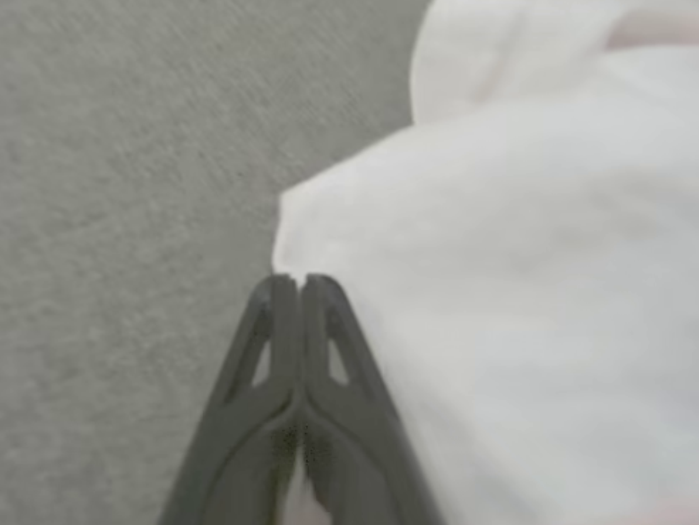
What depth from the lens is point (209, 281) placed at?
12.6 cm

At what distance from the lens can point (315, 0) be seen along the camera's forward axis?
0.188 metres

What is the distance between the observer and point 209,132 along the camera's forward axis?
0.149 metres

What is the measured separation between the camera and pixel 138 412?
0.361ft

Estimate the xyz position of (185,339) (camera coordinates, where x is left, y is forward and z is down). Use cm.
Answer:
(2.8, 11.9, 1.3)

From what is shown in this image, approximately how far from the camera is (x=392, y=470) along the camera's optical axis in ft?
0.239

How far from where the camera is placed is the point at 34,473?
0.102 m

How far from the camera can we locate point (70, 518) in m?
0.099

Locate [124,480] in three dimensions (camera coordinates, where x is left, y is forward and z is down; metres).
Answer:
(0.034, 0.103, 0.033)

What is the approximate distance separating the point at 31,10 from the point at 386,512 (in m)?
0.155

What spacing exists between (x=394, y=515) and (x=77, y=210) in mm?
91

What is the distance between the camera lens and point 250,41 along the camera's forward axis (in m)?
0.171

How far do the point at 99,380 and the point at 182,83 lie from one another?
0.251ft

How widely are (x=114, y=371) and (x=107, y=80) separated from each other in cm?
7.4

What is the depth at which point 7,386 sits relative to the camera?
108 mm

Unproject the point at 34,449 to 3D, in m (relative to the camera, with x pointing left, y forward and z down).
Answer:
(0.048, 0.103, 0.029)
